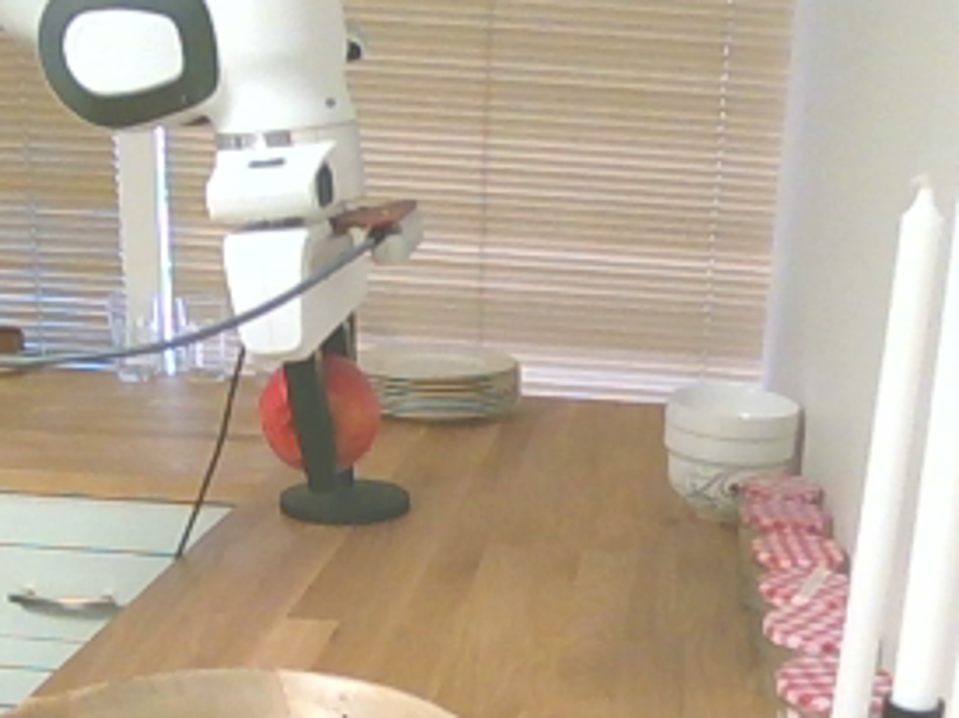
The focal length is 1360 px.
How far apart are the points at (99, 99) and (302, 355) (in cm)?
18.4
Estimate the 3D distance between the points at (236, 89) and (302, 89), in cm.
3.9
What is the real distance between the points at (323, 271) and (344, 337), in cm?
8.1
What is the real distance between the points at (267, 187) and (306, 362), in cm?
11.3
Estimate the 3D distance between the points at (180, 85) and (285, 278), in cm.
12.8
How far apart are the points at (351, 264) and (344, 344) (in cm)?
5.3
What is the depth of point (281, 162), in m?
0.788
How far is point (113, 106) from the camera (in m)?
0.788
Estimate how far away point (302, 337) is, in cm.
78.5
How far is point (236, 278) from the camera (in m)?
0.774
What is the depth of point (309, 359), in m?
0.833
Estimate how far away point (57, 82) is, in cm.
79.2
